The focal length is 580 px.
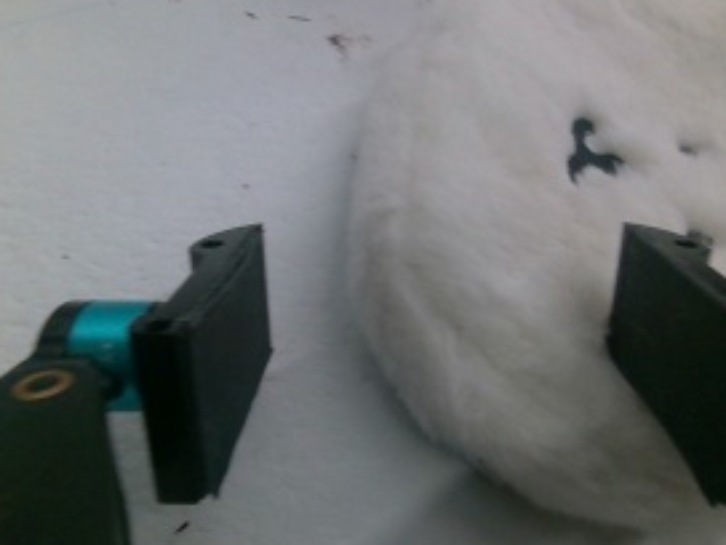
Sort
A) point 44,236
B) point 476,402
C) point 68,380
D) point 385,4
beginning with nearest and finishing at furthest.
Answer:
point 68,380, point 476,402, point 44,236, point 385,4

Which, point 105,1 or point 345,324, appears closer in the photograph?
point 345,324

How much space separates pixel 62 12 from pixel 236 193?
7.2 cm

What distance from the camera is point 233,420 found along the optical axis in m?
0.08

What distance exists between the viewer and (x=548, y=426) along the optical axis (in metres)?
0.09

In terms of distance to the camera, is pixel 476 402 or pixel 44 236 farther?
pixel 44 236

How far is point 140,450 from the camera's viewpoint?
0.285 feet

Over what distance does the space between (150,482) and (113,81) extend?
0.316 feet

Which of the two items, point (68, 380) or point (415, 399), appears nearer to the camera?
point (68, 380)

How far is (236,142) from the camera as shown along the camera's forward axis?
0.14 m

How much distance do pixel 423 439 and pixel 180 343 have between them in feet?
0.19

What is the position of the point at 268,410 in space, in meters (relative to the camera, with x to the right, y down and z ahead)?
(-0.017, 0.025, 0.107)

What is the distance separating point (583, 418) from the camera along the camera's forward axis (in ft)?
0.28

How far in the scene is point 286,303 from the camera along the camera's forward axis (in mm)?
119

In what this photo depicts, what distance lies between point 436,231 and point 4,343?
7.8 centimetres

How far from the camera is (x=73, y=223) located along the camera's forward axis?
0.390 feet

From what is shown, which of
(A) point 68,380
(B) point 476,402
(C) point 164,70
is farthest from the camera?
(C) point 164,70

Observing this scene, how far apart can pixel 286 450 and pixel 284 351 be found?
0.062 ft

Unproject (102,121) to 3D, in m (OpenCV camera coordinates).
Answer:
(-0.059, -0.034, 0.134)

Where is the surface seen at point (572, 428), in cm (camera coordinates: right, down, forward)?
(3.1, 2.3, 8.6)

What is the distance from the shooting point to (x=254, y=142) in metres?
0.14

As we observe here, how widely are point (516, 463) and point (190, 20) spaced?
0.14 meters

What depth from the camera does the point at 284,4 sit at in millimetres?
169
